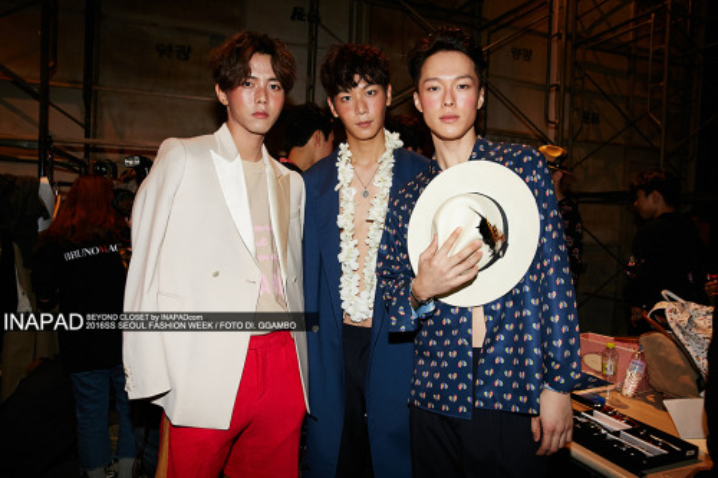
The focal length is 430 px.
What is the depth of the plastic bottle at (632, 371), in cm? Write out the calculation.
Edges: (640, 344), (623, 395)
Physical size ≈ 27.8 cm
Apparent size = √((640 − 623)² + (395 − 344)²) = 54 px
Distance from the camera = focal length × physical size / apparent size = 430 × 27.8 / 54 = 221.4 cm
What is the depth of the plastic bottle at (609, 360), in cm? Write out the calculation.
Edges: (610, 341), (610, 382)
Physical size ≈ 23.0 cm
Apparent size = 382 − 341 = 41 px
Distance from the camera = focal length × physical size / apparent size = 430 × 23.0 / 41 = 241.2 cm
